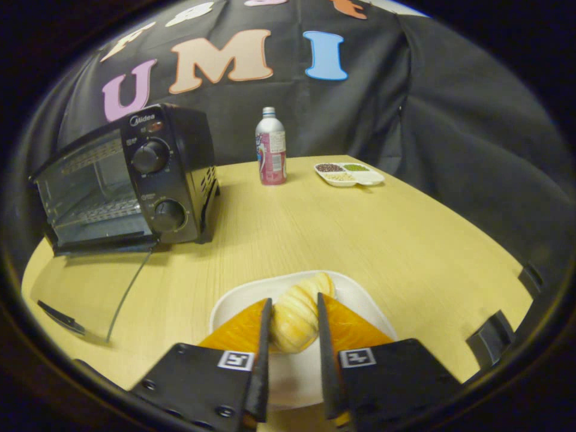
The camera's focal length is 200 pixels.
Depth-wise, pixel x=298, y=348 or the white plate at pixel x=352, y=297: which comes first? Write 'null' for anything that's not in the picture.
=> pixel x=298, y=348
Which is closest to the camera between pixel x=199, y=150 and pixel x=149, y=225?
=> pixel x=149, y=225
How far into the scene is pixel x=317, y=95, counting from the camera (cm)? Say it as you would aloud.
=> fifty-seven centimetres
Give the pixel coordinates of a black toaster oven. Write 'null' for anything that's not in the picture.
=> x=147, y=174
Where in the image can you see the table? Write 'null' for anything that's not in the picture.
=> x=386, y=240
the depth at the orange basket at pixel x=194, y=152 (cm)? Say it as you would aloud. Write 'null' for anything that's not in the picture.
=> null
